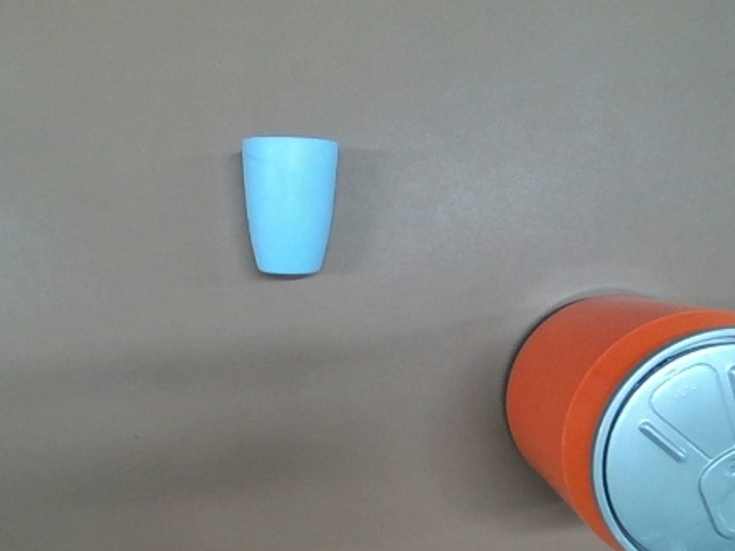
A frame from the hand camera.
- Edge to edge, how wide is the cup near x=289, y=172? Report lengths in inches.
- 2.8 inches
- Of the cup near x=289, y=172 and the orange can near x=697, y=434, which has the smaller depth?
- the orange can
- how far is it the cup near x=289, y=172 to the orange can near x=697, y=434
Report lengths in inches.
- 13.4 inches
